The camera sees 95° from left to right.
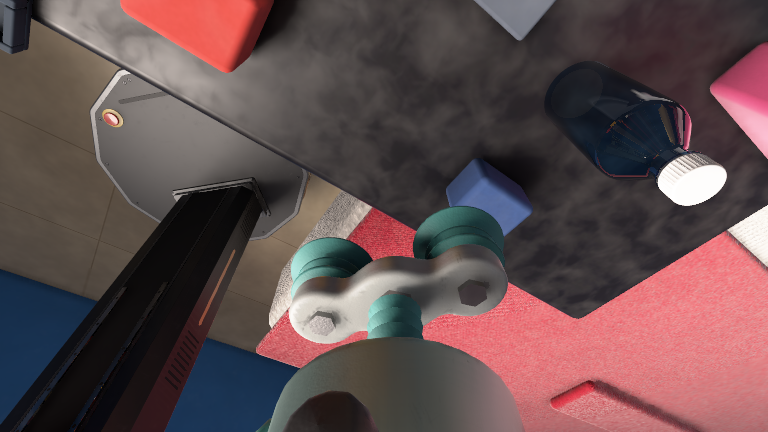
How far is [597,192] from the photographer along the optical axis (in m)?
0.449

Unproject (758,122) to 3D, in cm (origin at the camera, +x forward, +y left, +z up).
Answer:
(33.7, -35.6, 8.9)

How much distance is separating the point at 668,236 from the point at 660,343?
77.8cm

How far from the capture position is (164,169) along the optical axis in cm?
97.2

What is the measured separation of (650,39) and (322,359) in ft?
1.420

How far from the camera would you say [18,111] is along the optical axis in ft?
3.699

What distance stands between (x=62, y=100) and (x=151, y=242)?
681 mm

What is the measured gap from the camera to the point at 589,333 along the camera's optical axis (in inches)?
39.95

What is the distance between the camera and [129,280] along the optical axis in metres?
0.735

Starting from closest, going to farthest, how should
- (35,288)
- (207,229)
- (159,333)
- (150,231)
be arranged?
(159,333) < (207,229) < (150,231) < (35,288)

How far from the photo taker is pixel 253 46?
331 mm

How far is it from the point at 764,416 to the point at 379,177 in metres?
1.908

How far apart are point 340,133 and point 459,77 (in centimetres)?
14.0

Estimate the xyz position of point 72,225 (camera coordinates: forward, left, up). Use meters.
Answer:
(1.407, 1.237, -0.038)

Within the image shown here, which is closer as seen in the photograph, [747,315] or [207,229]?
[207,229]

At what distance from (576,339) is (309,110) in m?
1.029

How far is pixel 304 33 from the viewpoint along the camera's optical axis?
0.336 metres

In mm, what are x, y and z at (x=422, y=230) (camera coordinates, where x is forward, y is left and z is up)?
(125, -14, -5)

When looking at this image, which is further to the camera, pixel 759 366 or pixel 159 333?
pixel 759 366

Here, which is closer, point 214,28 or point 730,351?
point 214,28

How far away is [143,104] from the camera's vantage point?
2.830ft

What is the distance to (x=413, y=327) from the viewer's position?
0.309 feet

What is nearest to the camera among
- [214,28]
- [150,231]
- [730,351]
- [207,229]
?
[214,28]
